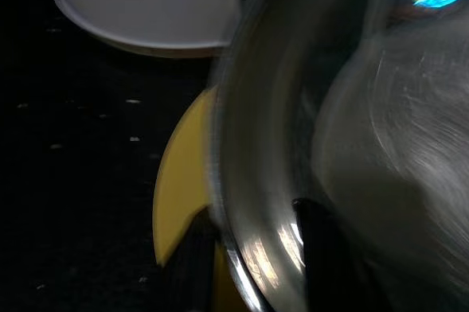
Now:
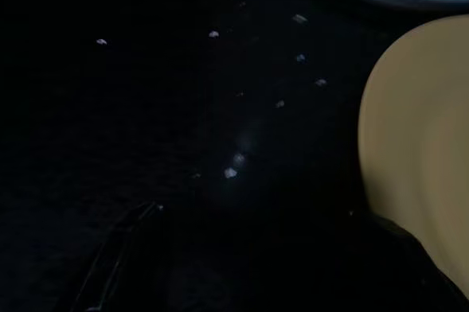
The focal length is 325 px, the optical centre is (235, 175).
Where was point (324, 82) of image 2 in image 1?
[154, 156]
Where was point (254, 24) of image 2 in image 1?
[90, 125]
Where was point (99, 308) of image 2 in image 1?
on the gripper
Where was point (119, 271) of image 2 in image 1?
on the gripper
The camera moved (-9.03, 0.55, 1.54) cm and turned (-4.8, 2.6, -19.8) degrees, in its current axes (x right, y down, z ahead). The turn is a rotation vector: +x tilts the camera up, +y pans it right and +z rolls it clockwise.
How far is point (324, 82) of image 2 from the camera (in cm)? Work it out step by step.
Same point in image 1: (154, 156)
Lens distortion: small
Without the rotation = (154, 156) rotated by (4.8, -2.6, 19.8) degrees = (154, 99)
Disparity in x = 154 - 324 = -170 px
Pixels from centre = 154 - 235 = -81 px
Depth = (focal length × move right - pixels from centre × move ahead) / disparity = (325 × (-9.03) - (-81) × 1.54) / (-170) = (-2934.75 - (-124.74)) / (-170) = -2810.01 / (-170) = 16.5 cm
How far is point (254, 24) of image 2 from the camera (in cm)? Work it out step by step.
Same point in image 1: (90, 125)
Lens distortion: small
Without the rotation = (90, 125) rotated by (4.8, -2.6, 19.8) degrees = (100, 45)
Disparity in x = 100 - 254 = -154 px
Pixels from centre = 100 - 235 = -135 px
Depth = (focal length × move right - pixels from centre × move ahead) / disparity = (325 × (-9.03) - (-135) × 1.54) / (-154) = (-2934.75 - (-207.9)) / (-154) = -2726.85 / (-154) = 17.7 cm
